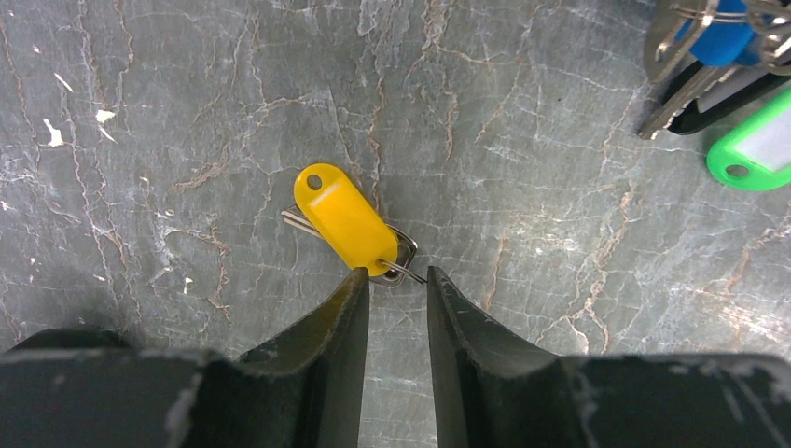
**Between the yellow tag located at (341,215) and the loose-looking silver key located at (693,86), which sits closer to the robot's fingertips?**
the yellow tag

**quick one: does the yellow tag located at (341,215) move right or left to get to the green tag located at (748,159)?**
right

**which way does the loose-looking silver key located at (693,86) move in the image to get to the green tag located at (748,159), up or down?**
down

